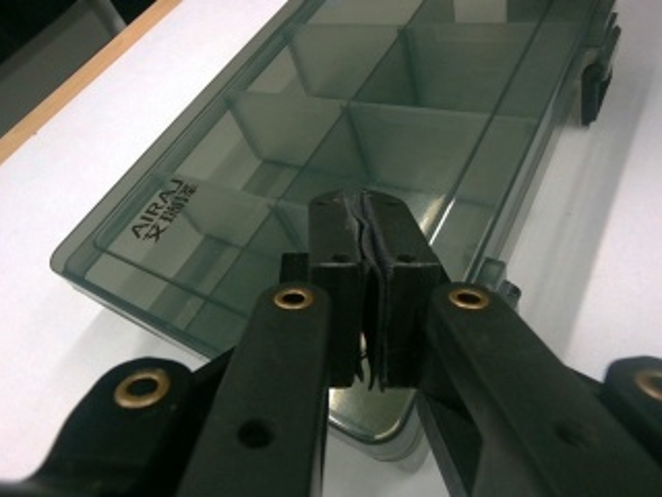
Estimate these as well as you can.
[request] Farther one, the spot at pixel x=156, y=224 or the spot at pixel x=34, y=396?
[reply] The spot at pixel x=34, y=396 is further away.
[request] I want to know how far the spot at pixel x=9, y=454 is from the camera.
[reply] Around 16.6 centimeters.
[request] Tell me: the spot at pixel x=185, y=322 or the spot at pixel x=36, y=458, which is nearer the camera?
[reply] The spot at pixel x=185, y=322 is closer to the camera.
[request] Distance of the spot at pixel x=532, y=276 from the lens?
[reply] The depth is 14.7 centimeters.
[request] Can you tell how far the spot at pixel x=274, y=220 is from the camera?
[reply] 14.1 centimeters or so.
